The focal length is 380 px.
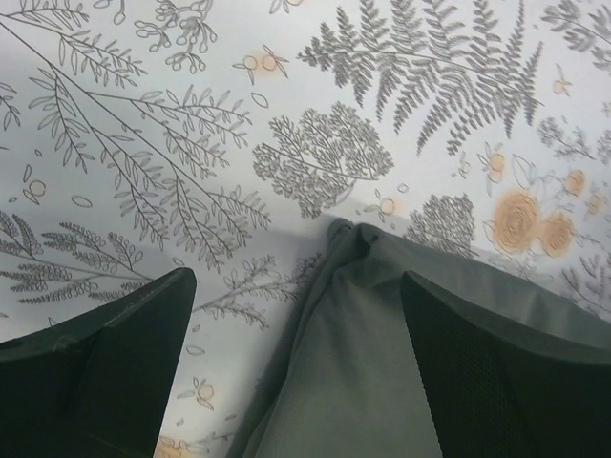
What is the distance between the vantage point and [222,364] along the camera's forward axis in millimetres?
187

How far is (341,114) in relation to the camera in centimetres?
18.8

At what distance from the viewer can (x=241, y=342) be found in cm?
18.8

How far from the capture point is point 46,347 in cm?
7.0

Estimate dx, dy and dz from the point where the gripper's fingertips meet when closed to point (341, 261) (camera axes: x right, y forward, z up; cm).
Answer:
(2.2, 3.2, 0.4)

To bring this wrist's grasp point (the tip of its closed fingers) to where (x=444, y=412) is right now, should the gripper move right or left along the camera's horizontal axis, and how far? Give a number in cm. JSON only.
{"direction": "right", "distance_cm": 4.2}

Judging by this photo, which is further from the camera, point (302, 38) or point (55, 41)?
point (302, 38)

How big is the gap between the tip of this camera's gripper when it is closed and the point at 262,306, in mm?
47

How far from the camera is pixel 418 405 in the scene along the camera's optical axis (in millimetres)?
211

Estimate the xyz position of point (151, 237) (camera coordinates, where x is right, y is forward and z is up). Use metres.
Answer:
(-0.065, 0.166, -0.002)

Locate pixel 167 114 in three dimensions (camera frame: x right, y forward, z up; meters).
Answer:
(-0.056, 0.161, 0.051)

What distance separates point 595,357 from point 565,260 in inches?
9.46

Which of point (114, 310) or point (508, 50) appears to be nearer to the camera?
point (114, 310)

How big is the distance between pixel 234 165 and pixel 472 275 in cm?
13.5

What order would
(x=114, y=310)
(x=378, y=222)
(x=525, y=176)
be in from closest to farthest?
1. (x=114, y=310)
2. (x=378, y=222)
3. (x=525, y=176)

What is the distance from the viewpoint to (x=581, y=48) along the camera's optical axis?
0.237 meters

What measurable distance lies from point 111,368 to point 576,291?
308mm

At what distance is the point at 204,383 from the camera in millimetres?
185

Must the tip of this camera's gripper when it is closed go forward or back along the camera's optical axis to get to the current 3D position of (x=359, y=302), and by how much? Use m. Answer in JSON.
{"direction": "forward", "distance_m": 0.035}

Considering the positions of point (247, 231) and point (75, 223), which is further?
point (247, 231)

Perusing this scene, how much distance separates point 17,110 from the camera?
14.3cm

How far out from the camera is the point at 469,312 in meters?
0.096

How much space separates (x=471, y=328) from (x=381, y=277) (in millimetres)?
90

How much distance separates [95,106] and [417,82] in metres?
0.157

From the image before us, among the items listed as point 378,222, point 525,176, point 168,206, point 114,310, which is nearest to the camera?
point 114,310

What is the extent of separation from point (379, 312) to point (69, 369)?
0.147 metres

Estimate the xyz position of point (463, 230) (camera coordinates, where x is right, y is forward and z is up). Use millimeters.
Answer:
(100, 226, 1)
